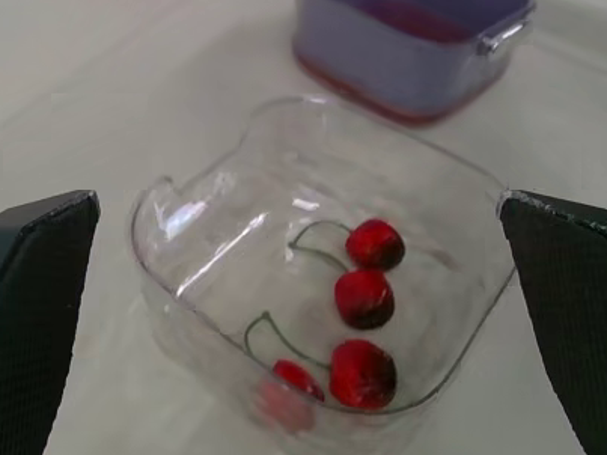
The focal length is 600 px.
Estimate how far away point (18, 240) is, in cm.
7.2
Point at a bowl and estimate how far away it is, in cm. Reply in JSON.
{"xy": [238, 247], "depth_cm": 33.4}
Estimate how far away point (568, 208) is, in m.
0.09
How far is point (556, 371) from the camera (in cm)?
8.3
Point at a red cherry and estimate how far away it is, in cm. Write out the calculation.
Position in the image: (362, 368)
Edges: (363, 341), (363, 409)
Span in the image = 409 - 341 = 68 px
Actual span: about 2.9 cm
Distance from the camera = focal length * actual span / span in the image = 600 * 2.9 / 68 = 25.6 cm
